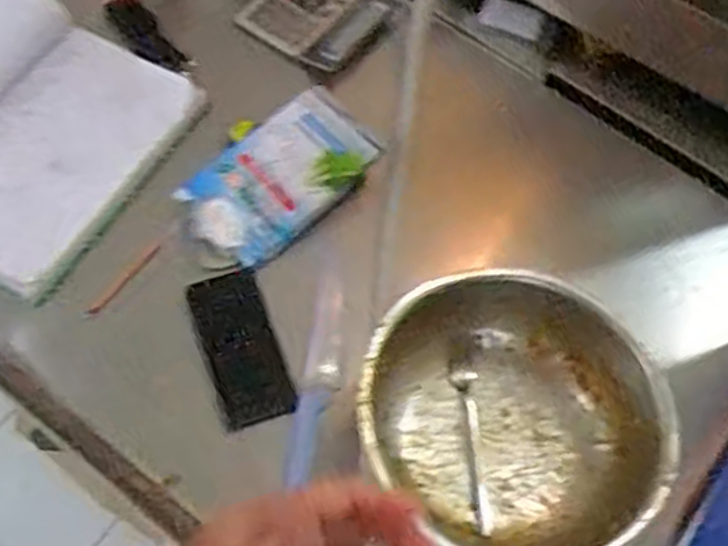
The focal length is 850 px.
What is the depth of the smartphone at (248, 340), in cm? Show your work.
Edge pixels: (216, 276), (264, 421)
Actual span across the view ≈ 15.7 cm
Span in pixels = √((264 − 216)² + (421 − 276)²) = 153 px
Distance from the camera = focal length × actual span ÷ span in pixels = 850 × 15.7 ÷ 153 = 87.2 cm
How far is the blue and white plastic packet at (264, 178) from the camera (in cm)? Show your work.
Edge pixels: (196, 250), (355, 121)
Actual span across the view ≈ 22.4 cm
Span in pixels = √((355 − 196)² + (250 − 121)²) = 205 px
Distance from the camera = focal length × actual span ÷ span in pixels = 850 × 22.4 ÷ 205 = 92.9 cm
